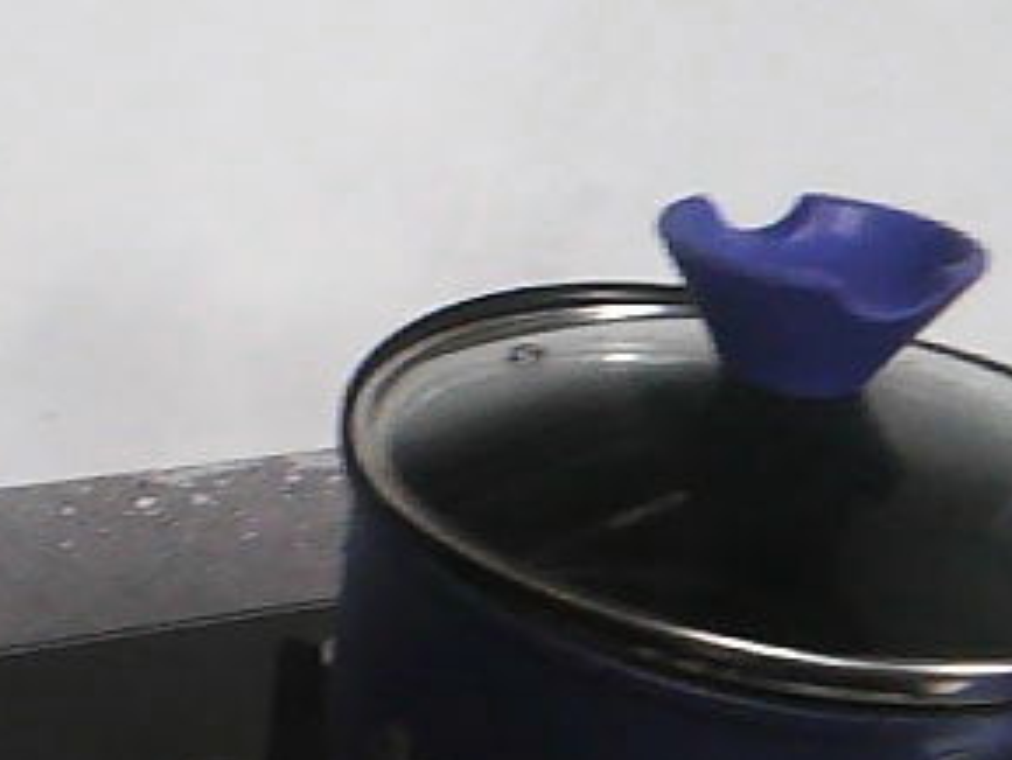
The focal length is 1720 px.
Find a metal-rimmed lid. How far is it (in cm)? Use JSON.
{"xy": [642, 471], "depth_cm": 32.8}
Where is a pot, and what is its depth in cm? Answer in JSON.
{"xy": [758, 597], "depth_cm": 29.0}
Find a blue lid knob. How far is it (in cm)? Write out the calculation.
Position in the image: (814, 295)
Opposite edges: (695, 295), (957, 295)
Span in the image = 957 - 695 = 262 px
True span ~ 4.5 cm
Depth = focal length * true span / span in the image = 1720 * 4.5 / 262 = 29.5 cm
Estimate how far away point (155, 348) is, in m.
0.594
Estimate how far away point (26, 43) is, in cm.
52.3
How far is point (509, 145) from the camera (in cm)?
60.6
